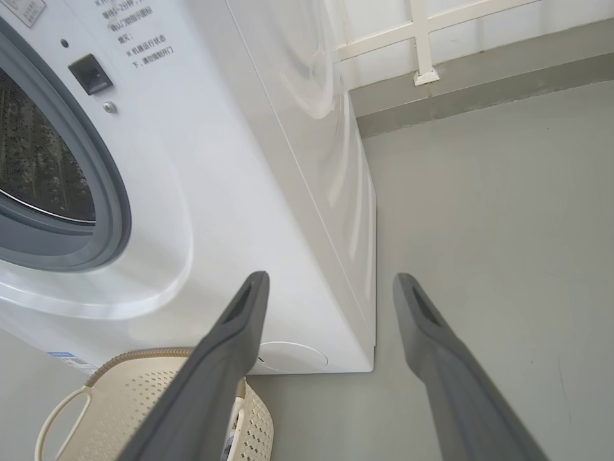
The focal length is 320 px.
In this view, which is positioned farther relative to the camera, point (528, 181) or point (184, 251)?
point (528, 181)

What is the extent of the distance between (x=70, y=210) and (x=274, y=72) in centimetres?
36.9

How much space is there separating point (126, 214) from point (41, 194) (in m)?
0.240

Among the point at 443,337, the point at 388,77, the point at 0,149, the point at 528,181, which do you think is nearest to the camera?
the point at 443,337

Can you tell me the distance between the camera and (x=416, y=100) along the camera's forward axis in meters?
0.858

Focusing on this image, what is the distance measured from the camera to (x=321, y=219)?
31.0 centimetres

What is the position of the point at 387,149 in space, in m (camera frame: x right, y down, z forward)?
(0.223, -0.222, 0.866)

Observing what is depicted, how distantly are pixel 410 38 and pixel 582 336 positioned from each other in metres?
0.844

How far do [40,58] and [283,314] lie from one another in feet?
0.959

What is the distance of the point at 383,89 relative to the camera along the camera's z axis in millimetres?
987

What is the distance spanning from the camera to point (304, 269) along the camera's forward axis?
0.290 m

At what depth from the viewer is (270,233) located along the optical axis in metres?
0.264

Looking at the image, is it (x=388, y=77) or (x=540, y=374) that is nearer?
(x=540, y=374)

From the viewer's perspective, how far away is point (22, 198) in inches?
16.95

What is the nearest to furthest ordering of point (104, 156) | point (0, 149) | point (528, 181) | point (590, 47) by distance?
1. point (104, 156)
2. point (0, 149)
3. point (528, 181)
4. point (590, 47)

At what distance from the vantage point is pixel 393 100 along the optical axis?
90.6cm

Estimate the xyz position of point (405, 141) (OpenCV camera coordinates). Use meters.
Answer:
(0.273, -0.245, 0.864)

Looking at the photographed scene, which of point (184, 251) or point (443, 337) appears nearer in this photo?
point (443, 337)

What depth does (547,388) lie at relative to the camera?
13.79 inches

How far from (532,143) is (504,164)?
95 millimetres

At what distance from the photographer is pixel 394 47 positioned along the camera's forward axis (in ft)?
3.045

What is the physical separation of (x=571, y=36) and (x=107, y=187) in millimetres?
1185

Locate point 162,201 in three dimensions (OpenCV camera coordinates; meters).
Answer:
(-0.124, -0.025, 0.278)
